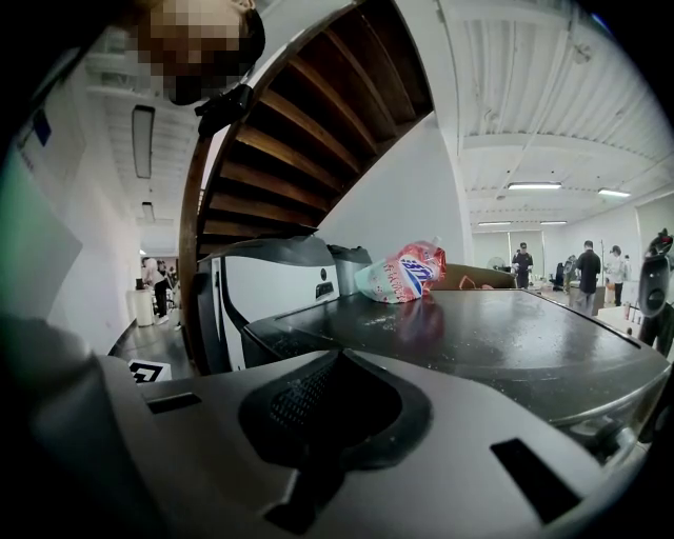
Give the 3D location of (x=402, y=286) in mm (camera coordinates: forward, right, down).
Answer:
(401, 158, 51)

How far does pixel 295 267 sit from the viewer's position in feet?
1.80

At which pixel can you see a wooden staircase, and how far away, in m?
(306, 126), 0.967 m

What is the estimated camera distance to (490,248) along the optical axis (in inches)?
199.19

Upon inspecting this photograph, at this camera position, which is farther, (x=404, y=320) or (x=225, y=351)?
(x=225, y=351)

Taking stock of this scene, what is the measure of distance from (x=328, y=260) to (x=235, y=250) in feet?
1.38

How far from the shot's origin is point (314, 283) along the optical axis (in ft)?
2.09

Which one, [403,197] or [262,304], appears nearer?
[262,304]

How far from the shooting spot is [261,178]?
3.872ft

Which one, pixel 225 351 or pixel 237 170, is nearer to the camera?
pixel 225 351

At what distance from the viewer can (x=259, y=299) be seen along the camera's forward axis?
1.634ft

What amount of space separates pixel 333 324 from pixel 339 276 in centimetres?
95.7

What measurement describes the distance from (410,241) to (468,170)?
2542 millimetres

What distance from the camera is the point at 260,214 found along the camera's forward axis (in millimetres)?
1442

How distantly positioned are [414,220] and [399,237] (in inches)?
8.99

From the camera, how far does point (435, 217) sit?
4.591 ft

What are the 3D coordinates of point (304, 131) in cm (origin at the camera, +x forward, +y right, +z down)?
(98.3, -28.7, -104.5)

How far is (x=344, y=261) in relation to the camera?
3.985ft
